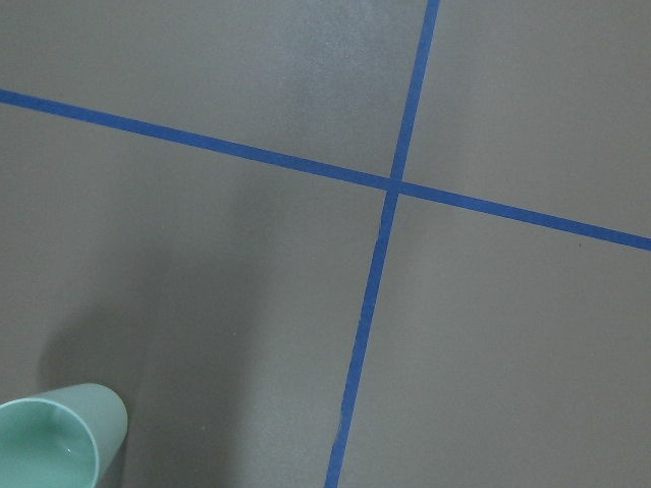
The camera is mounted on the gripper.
Prompt: How far from the camera would you say the surface at (577, 206) is?
Response: approximately 0.389 m

Prompt: From where this photo was taken, how far away is the surface at (560, 176)?
Response: approximately 0.390 m

Prompt: Let me know whether the surface at (337, 322) is farther from the camera than 0.54 m. Return a boolean.
Response: false

Prompt: the depth at the surface at (588, 374)?
Response: approximately 0.382 m

Prompt: What's the straight distance from the surface at (560, 176) over to the surface at (491, 113)?
Response: approximately 0.078 m

Prompt: What is the depth value of the surface at (354, 140)?
Response: approximately 0.378 m

